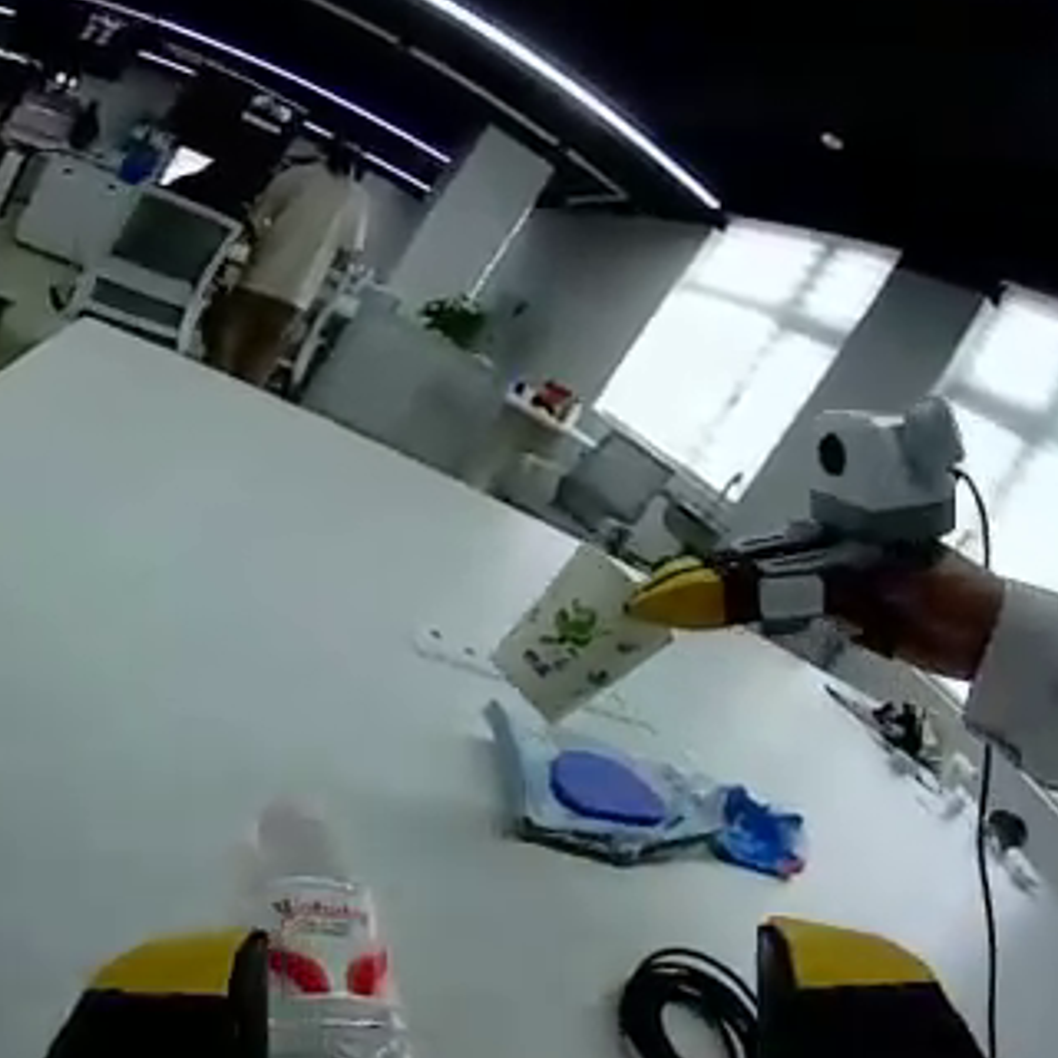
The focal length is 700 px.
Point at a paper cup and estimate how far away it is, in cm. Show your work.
Position in the image: (570, 649)
Edge pixels: (523, 695), (635, 582)
Size in pixels = sqrt((635 - 523)^2 + (695 - 582)^2) = 159 px
Physical size ≈ 8.4 cm
Distance from the camera = focal length * physical size / size in pixels = 700 * 8.4 / 159 = 37.0 cm
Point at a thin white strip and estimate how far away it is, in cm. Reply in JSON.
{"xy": [563, 81], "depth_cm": 320.6}
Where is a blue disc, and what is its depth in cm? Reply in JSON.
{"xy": [600, 785], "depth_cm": 51.5}
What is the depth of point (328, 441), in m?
0.940
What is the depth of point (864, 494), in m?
0.315
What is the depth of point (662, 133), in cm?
368.0
